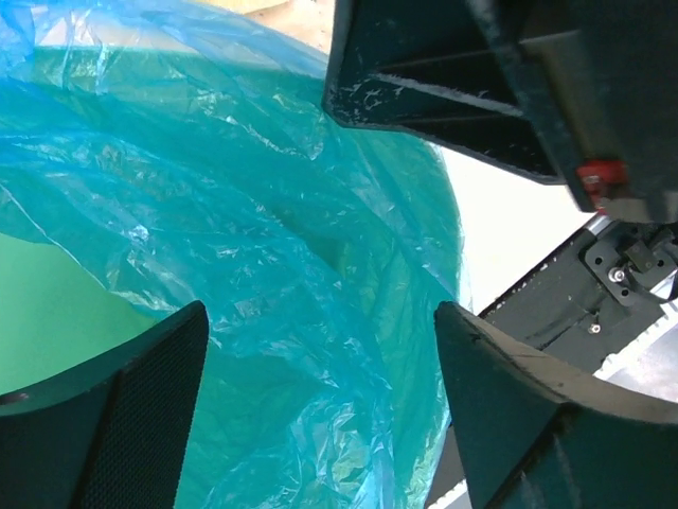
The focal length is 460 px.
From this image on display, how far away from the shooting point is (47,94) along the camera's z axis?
0.126 m

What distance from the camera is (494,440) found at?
0.326 ft

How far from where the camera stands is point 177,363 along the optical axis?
0.378 ft

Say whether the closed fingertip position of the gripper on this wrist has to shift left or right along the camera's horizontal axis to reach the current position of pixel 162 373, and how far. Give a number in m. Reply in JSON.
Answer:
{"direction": "left", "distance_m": 0.036}

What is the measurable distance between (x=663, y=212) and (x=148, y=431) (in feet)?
0.357

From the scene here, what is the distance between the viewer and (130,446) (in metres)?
0.088

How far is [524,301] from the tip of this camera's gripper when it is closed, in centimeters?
33.3

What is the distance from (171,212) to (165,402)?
56 mm

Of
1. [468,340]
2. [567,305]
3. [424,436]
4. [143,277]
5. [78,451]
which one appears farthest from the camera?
[567,305]

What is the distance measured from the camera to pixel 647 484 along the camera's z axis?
56 millimetres

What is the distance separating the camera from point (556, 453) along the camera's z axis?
7.4 cm

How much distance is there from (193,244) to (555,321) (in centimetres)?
38.9

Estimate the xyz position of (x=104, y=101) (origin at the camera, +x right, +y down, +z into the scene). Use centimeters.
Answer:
(-6.7, -4.3, 12.6)

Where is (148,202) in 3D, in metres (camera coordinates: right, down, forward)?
(-0.057, -0.016, 0.134)

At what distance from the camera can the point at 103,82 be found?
0.124m

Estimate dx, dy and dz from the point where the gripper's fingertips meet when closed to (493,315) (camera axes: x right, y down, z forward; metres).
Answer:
(0.149, 0.038, 0.283)

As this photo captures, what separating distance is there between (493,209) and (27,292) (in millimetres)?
357

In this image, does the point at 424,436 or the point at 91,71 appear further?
the point at 424,436

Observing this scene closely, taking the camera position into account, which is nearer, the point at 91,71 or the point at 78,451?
the point at 78,451

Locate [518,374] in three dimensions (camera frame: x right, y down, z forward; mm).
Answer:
(34, 23, 89)

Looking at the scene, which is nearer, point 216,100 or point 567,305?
point 216,100

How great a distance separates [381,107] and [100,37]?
8.0cm

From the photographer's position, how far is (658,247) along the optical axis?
0.422 metres

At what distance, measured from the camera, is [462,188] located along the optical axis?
0.410 m

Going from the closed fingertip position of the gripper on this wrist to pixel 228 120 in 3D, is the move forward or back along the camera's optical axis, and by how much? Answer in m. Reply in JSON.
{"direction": "back", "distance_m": 0.019}

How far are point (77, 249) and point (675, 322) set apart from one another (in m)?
0.504

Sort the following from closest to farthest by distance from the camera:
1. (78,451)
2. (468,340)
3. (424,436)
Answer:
(78,451)
(468,340)
(424,436)
